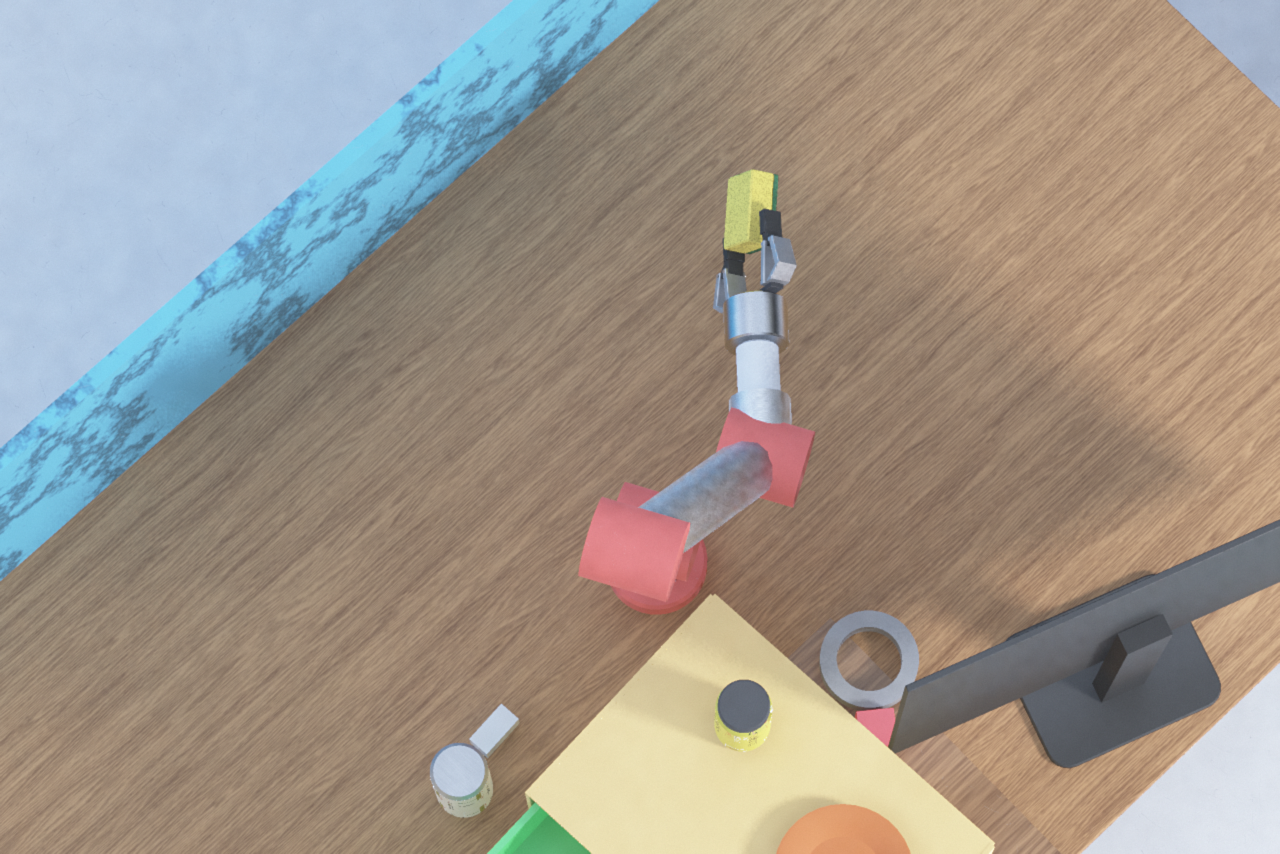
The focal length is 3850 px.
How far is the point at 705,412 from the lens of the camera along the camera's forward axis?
4.562m

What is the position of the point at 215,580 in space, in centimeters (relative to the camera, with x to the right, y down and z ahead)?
(-49.7, 18.0, 451.4)

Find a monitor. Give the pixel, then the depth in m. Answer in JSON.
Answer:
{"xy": [1101, 660], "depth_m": 4.339}

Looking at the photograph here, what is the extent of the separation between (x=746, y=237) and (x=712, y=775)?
2.072 feet

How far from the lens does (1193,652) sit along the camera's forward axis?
4.470m

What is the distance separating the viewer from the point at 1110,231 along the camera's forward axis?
15.148 feet

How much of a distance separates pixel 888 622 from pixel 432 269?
694mm

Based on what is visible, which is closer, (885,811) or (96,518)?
(885,811)

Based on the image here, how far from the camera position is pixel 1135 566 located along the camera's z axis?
4508 millimetres

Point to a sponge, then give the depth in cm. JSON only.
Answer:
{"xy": [747, 208], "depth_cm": 441.1}

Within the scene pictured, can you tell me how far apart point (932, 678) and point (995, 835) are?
504 millimetres

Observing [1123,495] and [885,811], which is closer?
[885,811]

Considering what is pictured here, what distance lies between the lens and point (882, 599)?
177.18 inches

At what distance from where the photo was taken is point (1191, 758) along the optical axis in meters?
5.141

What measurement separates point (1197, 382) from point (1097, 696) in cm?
40.3

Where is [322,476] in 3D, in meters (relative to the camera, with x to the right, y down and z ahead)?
(-0.375, 0.058, 4.546)

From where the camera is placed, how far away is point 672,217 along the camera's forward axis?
4.627 metres

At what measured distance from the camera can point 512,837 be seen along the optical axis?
13.825ft
